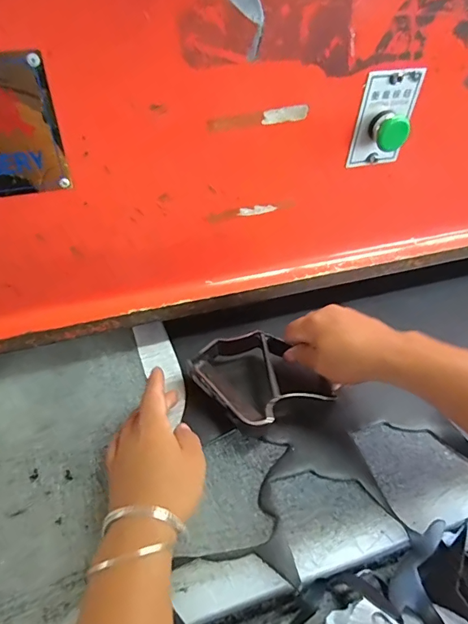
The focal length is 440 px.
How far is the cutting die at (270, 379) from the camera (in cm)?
45.3
